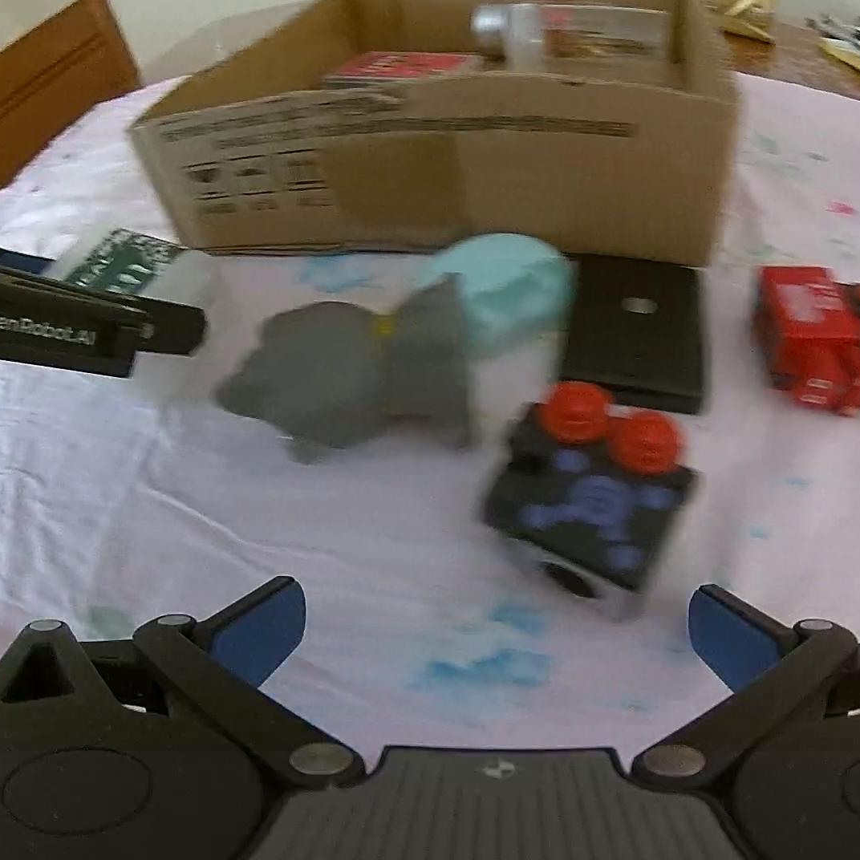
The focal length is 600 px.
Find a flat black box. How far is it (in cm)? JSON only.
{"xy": [638, 331], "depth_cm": 19.7}
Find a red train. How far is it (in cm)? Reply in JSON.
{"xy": [823, 339], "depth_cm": 17.0}
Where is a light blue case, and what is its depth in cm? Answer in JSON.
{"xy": [519, 291], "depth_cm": 19.5}
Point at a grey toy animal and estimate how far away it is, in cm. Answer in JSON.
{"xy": [350, 371], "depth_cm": 16.0}
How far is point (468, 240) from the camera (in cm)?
21.3
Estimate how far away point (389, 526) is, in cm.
17.1
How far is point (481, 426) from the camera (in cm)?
18.9
